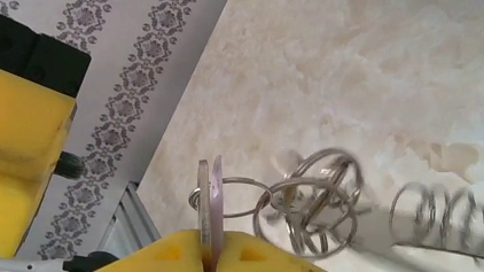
Q1. Where is the key at column 209, row 201 relative to my fingertips, in my own frame, in m?
A1. 0.001 metres to the left, 0.018 metres up and 0.004 metres back

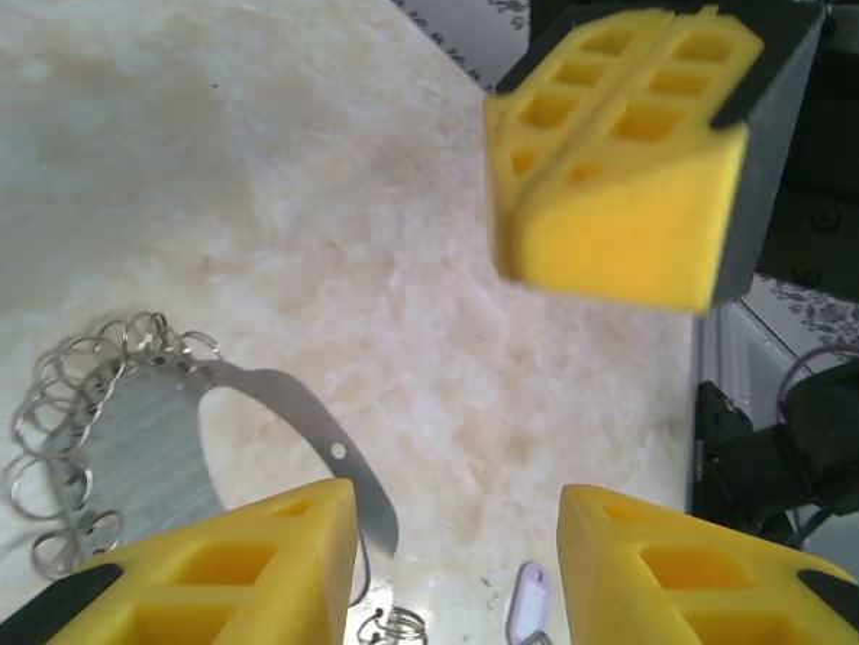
Q2. Where is the pale lilac tag at column 525, row 596 relative to my fingertips, in my own frame, in m?
A2. 0.036 metres to the right, 0.202 metres down and 0.134 metres forward

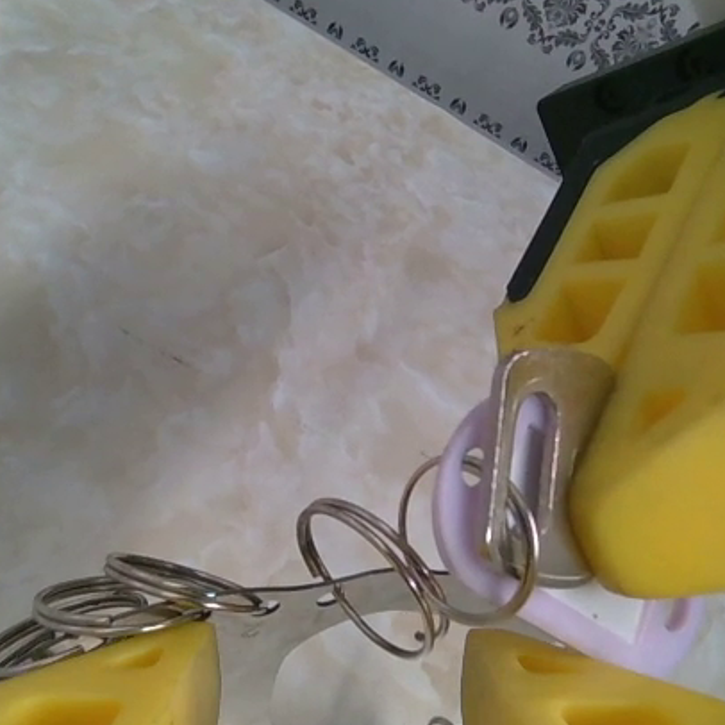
Q3. Where is the small metal key at column 524, row 452 relative to my fingertips, in my own frame, in m?
A3. 0.018 metres to the right, 0.036 metres up and 0.007 metres back

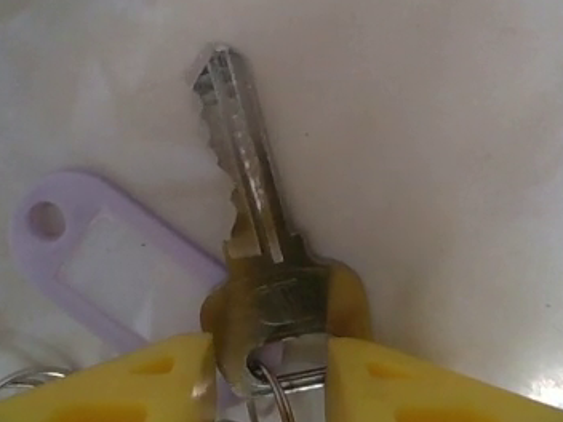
Q4. Where is the key at column 253, row 181 relative to my fingertips, in my own frame, in m?
A4. 0.003 metres to the left, 0.026 metres up and 0.010 metres forward

